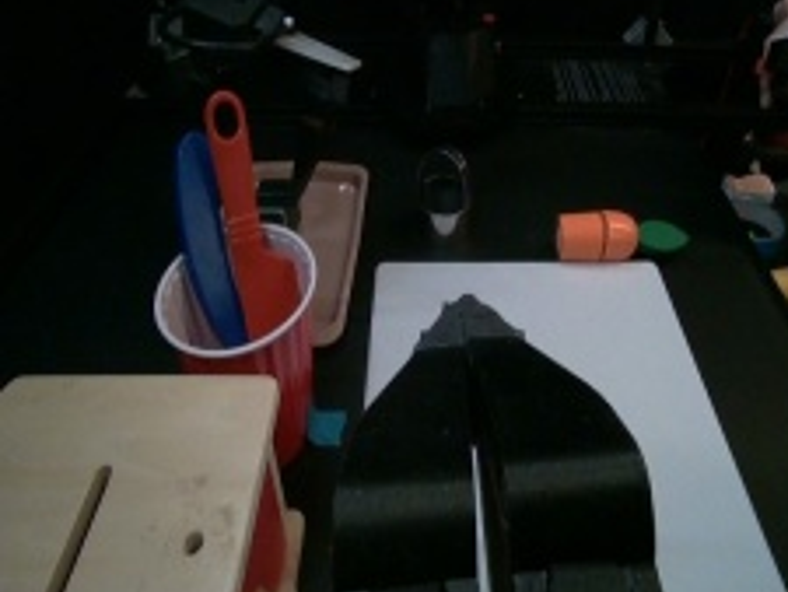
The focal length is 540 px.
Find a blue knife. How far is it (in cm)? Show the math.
Pixel: (204, 229)
Endpoints: (184, 244), (221, 237)
Size in the image = sqrt((221 - 184)^2 + (244 - 237)^2) = 38 px
Real size: about 2.2 cm
Distance = focal length * real size / size in the image = 540 * 2.2 / 38 = 31.3 cm
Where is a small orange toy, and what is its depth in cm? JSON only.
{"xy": [604, 236], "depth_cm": 47.7}
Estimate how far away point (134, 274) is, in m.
0.478
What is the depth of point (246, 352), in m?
0.292
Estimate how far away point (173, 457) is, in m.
0.242
